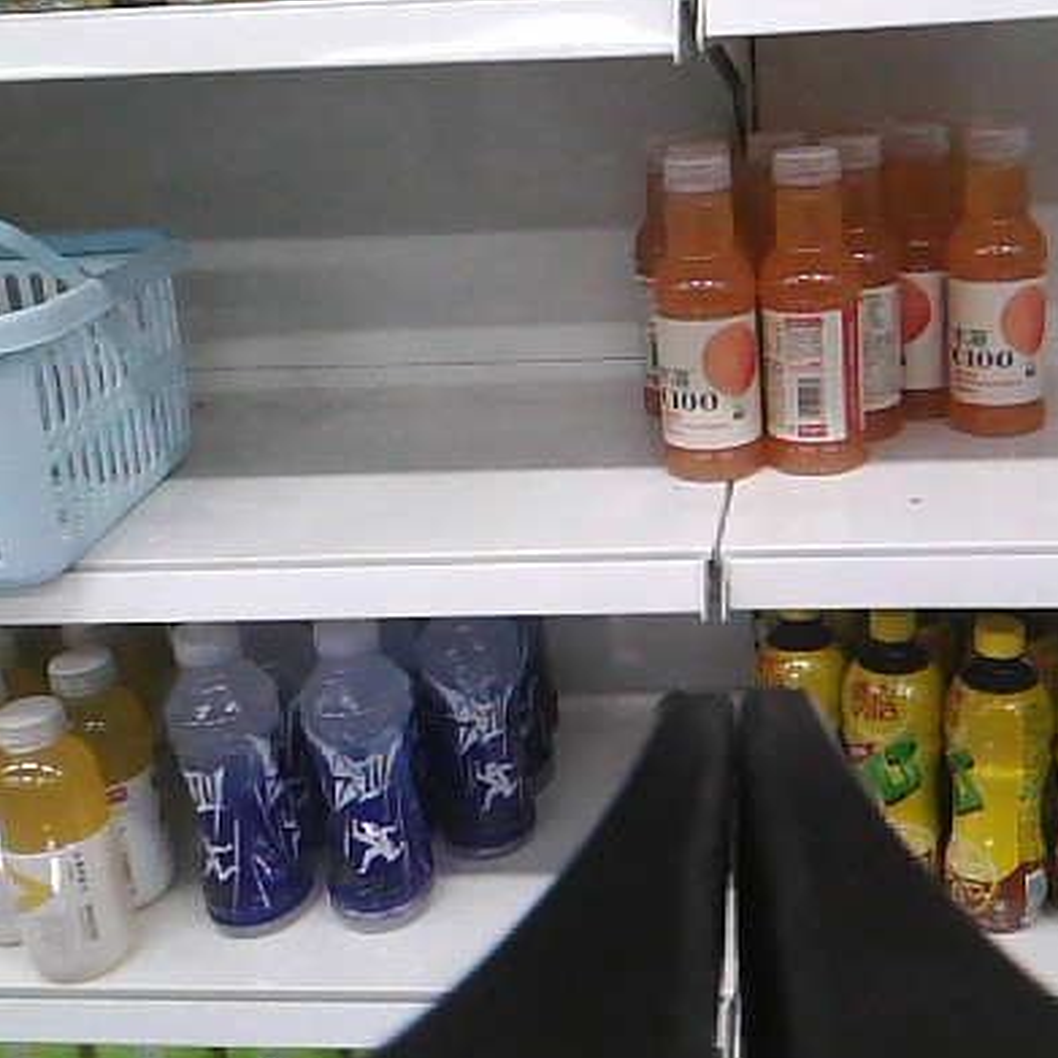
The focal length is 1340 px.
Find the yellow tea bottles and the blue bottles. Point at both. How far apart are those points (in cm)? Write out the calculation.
Yellow tea bottles: at (1005, 764), depth ≈ 82.8 cm
Blue bottles: at (355, 780), depth ≈ 87.3 cm
Offset across the image ≈ 41.3 cm
Depth offset = 87.3 - 82.8 = 4.5 cm
Straight-line distance = √(offset across the image² + depth offset²) = √(41.3² + 4.5²) = 41.5 cm
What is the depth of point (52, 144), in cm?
104.4
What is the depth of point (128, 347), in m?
0.812
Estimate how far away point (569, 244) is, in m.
1.034
